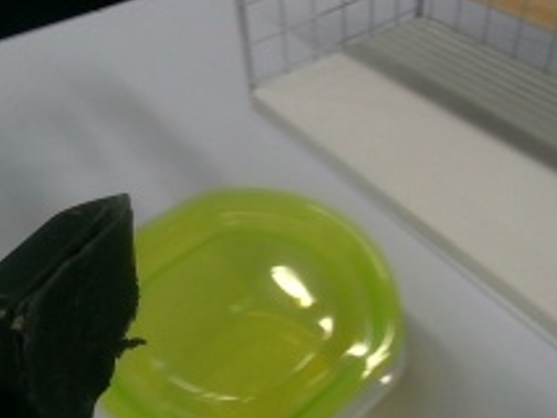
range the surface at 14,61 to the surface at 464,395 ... 40.2 cm
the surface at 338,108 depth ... 34.5 cm
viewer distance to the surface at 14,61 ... 44.5 cm
